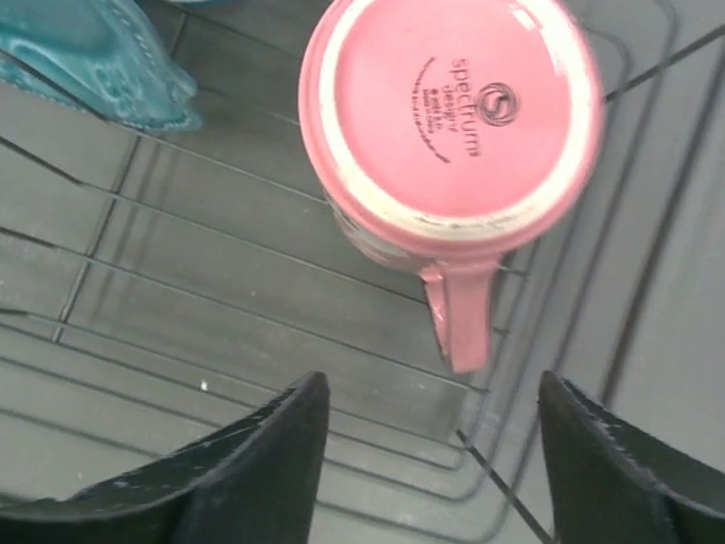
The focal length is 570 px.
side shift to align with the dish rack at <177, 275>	left 127 mm
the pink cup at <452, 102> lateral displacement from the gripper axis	right 5 mm
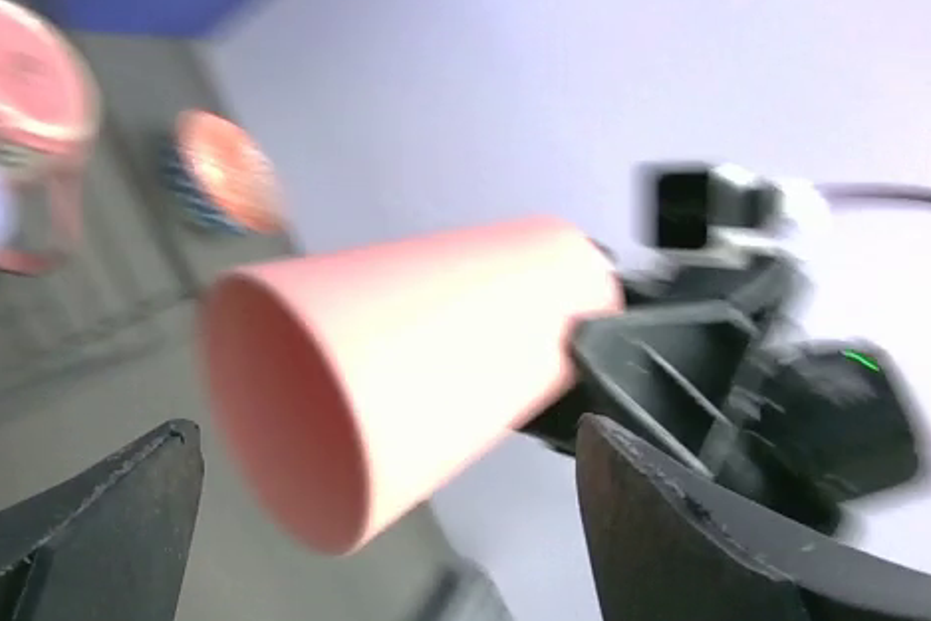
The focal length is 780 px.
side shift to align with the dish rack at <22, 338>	left 226 mm
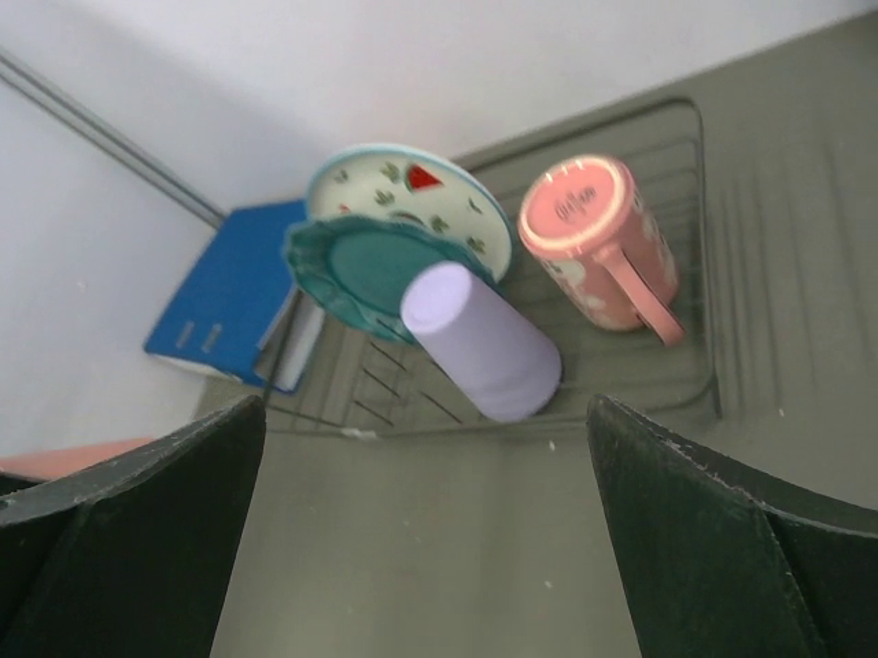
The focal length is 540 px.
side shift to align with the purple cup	right 38 mm
